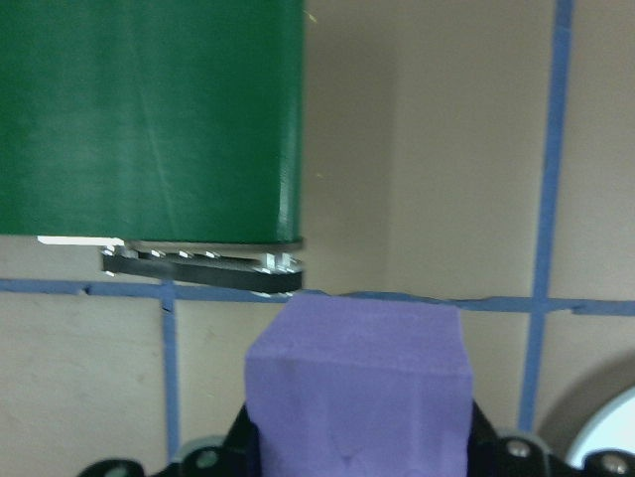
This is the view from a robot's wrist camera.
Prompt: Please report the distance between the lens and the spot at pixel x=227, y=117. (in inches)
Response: Roughly 8.5 in.

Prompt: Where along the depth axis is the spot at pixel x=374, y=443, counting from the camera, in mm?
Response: About 123 mm from the camera.

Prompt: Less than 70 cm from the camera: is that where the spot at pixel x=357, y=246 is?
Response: yes

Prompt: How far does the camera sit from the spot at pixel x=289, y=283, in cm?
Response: It's roughly 22.8 cm from the lens.

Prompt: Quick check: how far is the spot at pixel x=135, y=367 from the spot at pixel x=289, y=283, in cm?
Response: About 16.4 cm, straight-line.

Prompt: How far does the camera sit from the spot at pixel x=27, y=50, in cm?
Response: Looks like 21.8 cm.

